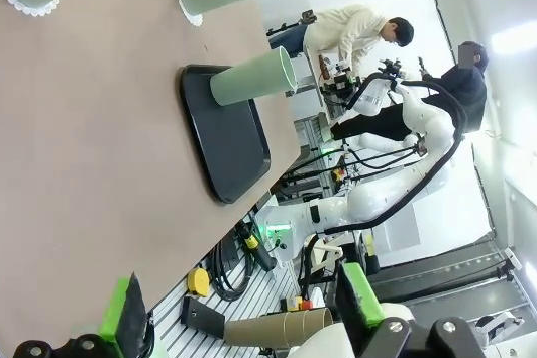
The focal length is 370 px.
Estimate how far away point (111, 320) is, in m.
0.103
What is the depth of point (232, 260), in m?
0.884
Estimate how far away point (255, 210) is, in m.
1.107
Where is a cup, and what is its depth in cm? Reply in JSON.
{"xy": [265, 75], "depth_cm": 65.4}
